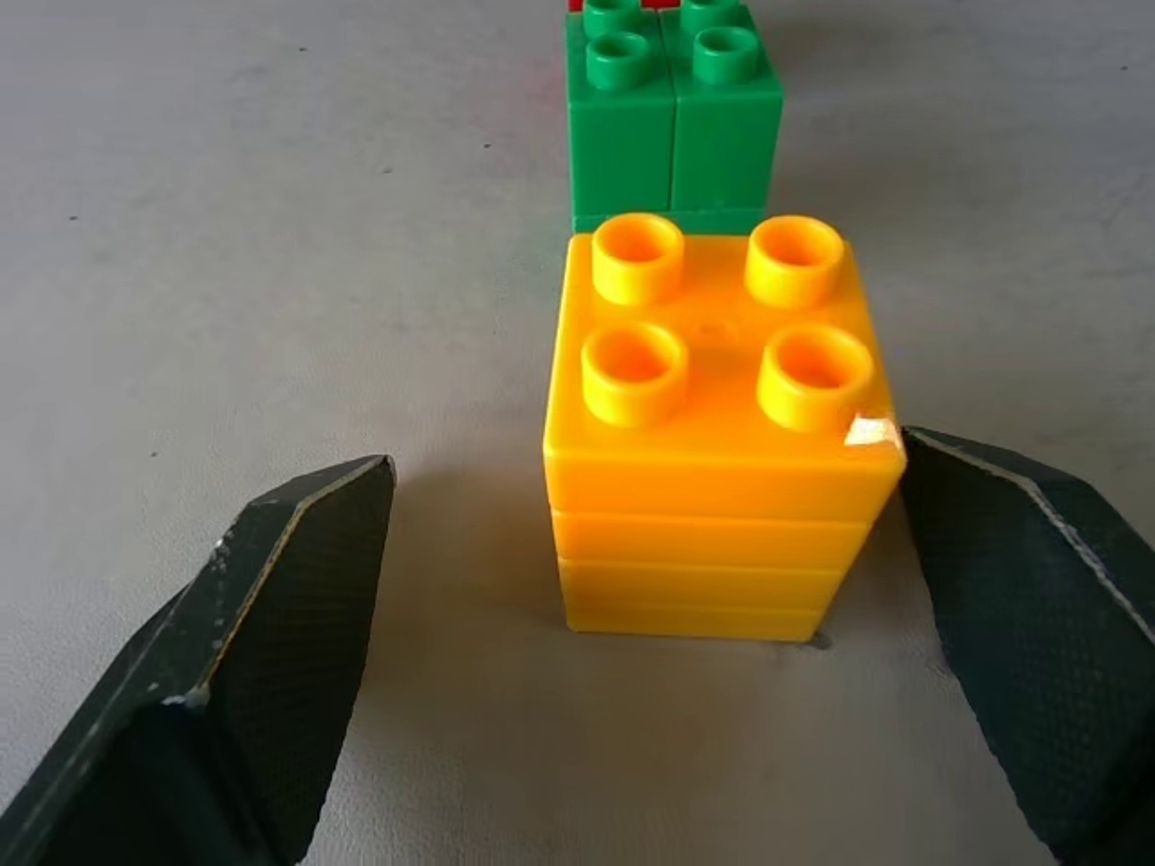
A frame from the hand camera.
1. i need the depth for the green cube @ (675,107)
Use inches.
4.2 in
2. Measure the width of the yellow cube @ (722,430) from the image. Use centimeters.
3.3 cm
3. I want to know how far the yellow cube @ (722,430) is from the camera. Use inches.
2.6 in
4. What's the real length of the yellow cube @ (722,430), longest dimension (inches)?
1.9 in
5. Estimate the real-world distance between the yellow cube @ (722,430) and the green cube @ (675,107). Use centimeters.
6.3 cm
